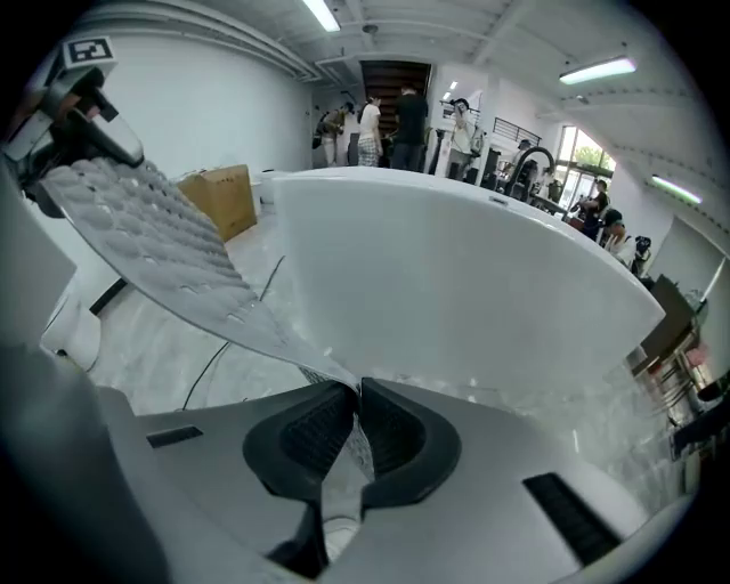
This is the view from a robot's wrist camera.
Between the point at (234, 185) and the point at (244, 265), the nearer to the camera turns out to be the point at (244, 265).
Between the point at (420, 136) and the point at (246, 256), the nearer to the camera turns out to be the point at (246, 256).
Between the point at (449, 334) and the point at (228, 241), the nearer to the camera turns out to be the point at (449, 334).
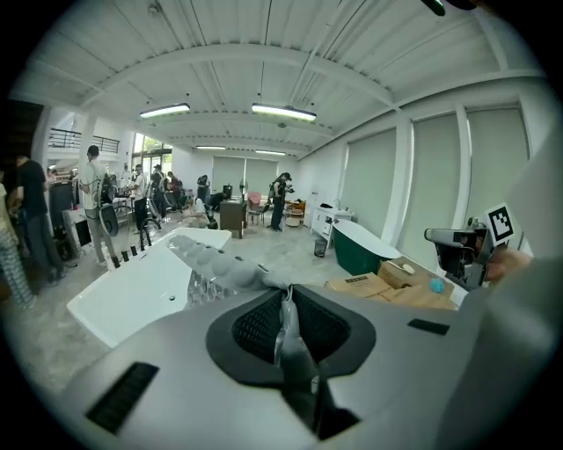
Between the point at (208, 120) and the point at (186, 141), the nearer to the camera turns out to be the point at (208, 120).
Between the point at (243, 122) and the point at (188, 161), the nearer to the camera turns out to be the point at (243, 122).
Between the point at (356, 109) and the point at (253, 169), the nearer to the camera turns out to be the point at (356, 109).
